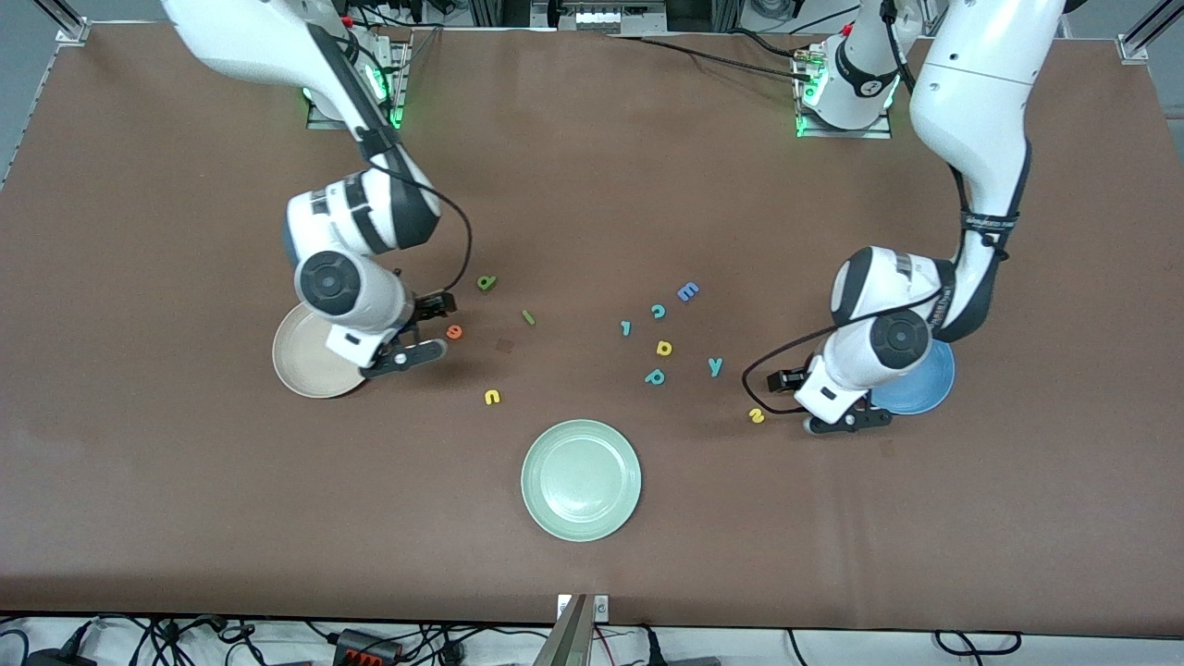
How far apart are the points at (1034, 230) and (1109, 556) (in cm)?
60.0
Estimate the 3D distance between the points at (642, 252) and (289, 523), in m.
0.783
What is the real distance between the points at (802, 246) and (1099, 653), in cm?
81.1
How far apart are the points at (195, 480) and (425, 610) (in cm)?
45.9
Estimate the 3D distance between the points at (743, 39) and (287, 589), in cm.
139.8
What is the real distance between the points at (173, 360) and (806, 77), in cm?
136.2
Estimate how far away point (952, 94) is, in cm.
63.2
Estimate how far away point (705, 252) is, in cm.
117.1
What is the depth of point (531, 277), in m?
1.156
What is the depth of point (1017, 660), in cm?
94.6
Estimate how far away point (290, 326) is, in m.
1.110
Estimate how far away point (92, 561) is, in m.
0.986
